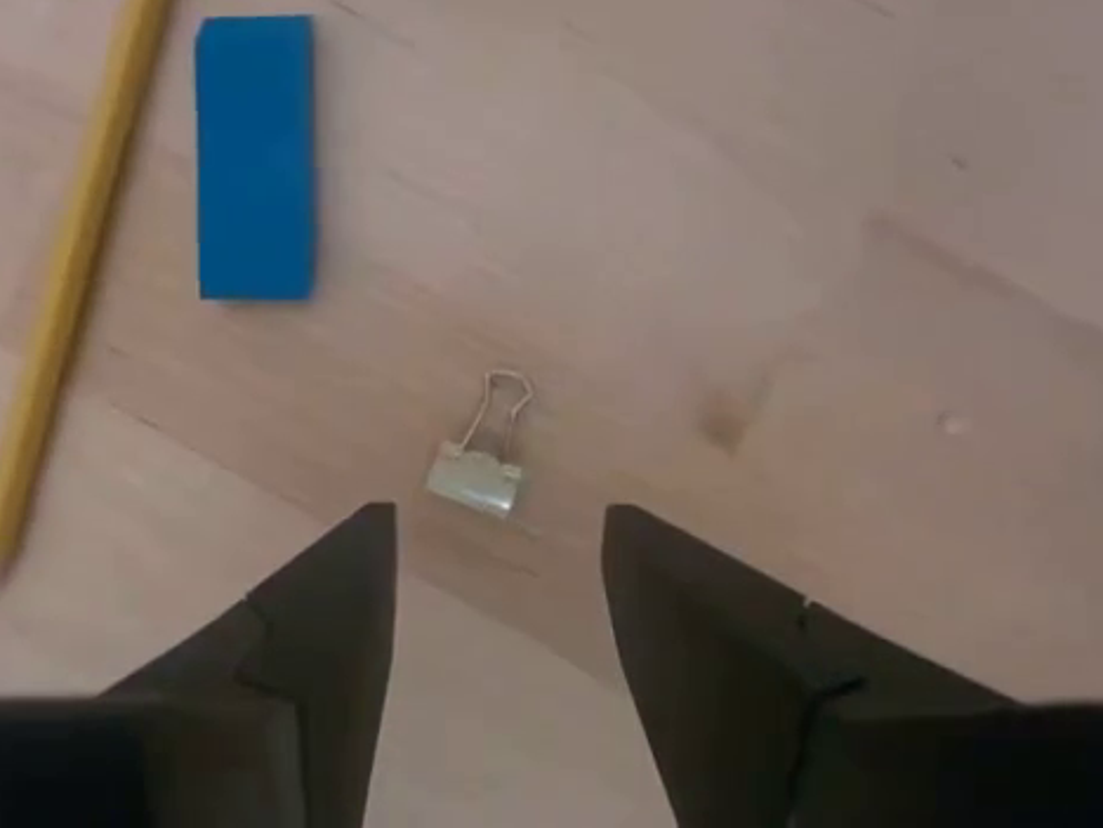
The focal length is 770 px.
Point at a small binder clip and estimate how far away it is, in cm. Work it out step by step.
Pixel: (474, 477)
Edges: (466, 503), (510, 371)
Size in pixels = √((510 − 466)² + (503 − 371)²) = 139 px
Real size ≈ 2.5 cm
Depth = focal length × real size / size in pixels = 770 × 2.5 / 139 = 13.8 cm
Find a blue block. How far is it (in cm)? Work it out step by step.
Pixel: (253, 50)
Edges: (199, 158), (312, 157)
Size in pixels = √((312 − 199)² + (158 − 157)²) = 113 px
Real size ≈ 2.0 cm
Depth = focal length × real size / size in pixels = 770 × 2.0 / 113 = 13.6 cm
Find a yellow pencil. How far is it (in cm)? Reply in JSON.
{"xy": [102, 163], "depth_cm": 13.7}
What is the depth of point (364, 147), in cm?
13.6
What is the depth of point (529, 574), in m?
0.139
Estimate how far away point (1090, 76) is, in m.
0.123
